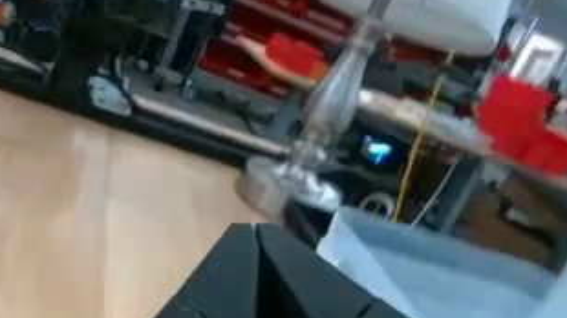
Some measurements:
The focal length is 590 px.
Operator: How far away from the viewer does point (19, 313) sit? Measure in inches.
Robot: Approximately 13.4 in
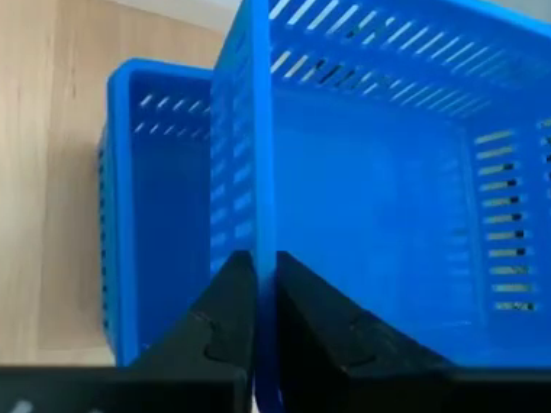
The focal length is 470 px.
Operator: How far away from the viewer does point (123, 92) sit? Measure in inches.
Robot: Approximately 5.5 in
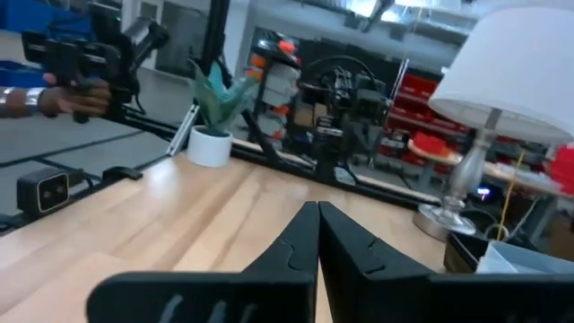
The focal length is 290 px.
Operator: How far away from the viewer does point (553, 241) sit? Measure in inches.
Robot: Approximately 116.2 in
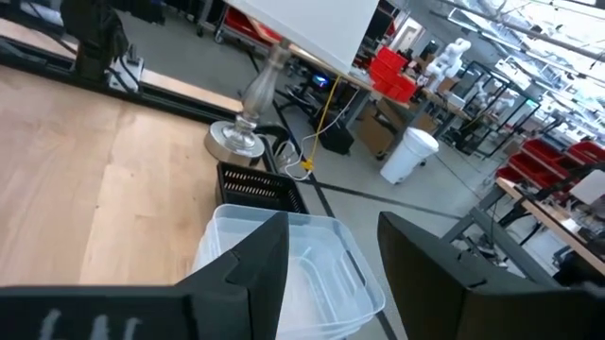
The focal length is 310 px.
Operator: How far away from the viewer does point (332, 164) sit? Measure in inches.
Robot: Approximately 115.6 in
